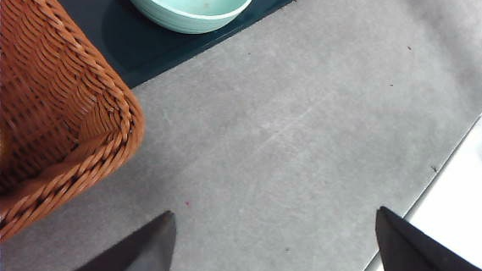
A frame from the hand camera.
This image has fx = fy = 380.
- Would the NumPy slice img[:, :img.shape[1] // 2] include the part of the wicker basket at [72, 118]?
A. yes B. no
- A.
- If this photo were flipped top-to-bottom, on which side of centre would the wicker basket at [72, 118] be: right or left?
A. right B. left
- B.
